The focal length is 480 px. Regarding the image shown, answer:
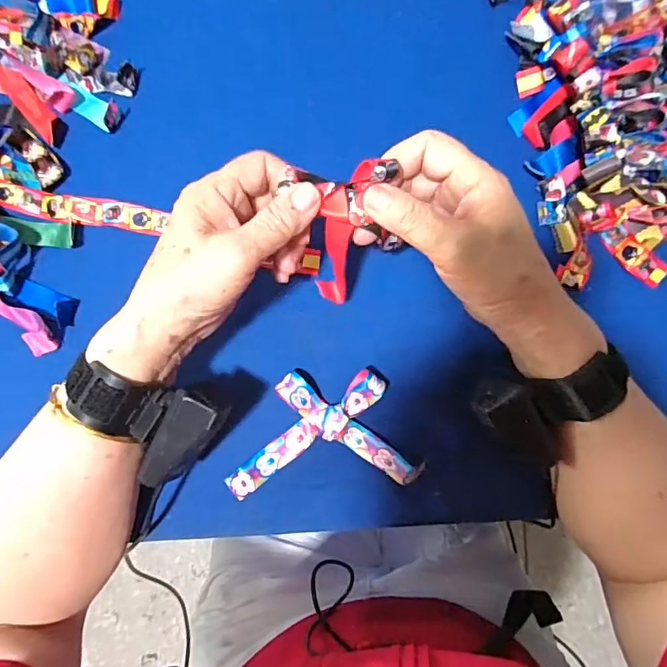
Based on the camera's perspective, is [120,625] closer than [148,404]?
No

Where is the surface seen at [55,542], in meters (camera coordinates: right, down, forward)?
(-0.164, 0.123, 0.280)

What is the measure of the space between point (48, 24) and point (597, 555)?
0.584 metres

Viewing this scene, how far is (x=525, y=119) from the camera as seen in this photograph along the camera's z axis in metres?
0.409

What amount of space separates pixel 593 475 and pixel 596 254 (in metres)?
0.188

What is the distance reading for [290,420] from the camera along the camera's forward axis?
362 mm

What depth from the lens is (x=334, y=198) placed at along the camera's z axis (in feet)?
0.951

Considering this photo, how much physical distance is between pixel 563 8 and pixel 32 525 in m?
0.534

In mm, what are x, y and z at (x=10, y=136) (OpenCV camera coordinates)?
(-253, -155, 374)

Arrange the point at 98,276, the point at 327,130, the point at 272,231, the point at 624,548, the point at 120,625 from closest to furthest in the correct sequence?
the point at 272,231 < the point at 624,548 < the point at 98,276 < the point at 327,130 < the point at 120,625

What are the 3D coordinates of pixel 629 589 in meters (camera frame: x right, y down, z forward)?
(0.207, 0.179, 0.332)

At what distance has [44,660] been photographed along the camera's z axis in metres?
0.286

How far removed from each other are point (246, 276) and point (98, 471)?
14.7cm

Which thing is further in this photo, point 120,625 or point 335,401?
point 120,625

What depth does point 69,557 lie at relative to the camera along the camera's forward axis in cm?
28.9

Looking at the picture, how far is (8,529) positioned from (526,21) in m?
0.549

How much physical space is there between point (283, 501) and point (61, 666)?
167mm

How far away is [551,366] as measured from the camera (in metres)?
0.290

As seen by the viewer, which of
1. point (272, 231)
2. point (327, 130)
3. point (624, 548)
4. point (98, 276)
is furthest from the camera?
point (327, 130)

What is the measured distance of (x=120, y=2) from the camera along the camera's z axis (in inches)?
15.96

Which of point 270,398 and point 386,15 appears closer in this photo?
point 270,398

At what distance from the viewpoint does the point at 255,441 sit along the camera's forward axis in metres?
0.357

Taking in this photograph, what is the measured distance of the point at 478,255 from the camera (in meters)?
0.261
